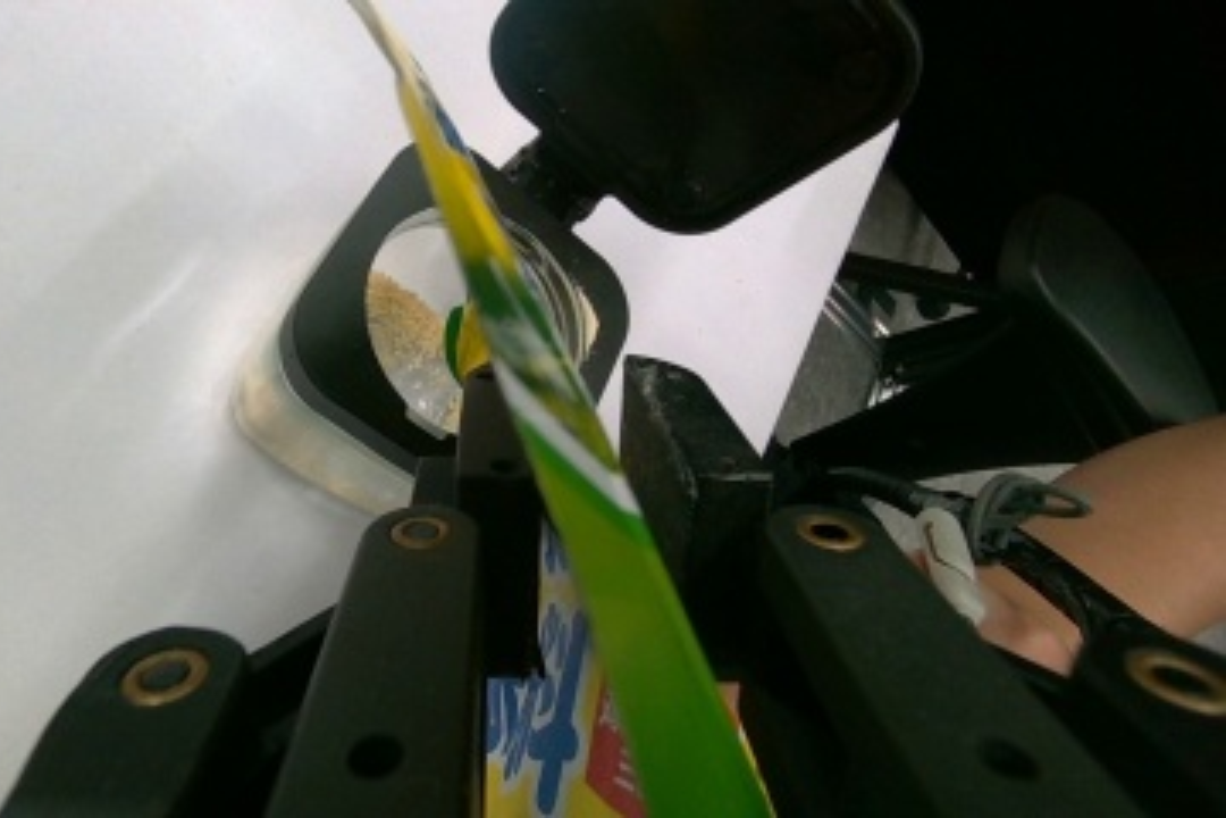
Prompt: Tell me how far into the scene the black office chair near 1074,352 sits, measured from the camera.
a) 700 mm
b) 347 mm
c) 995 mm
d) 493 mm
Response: b

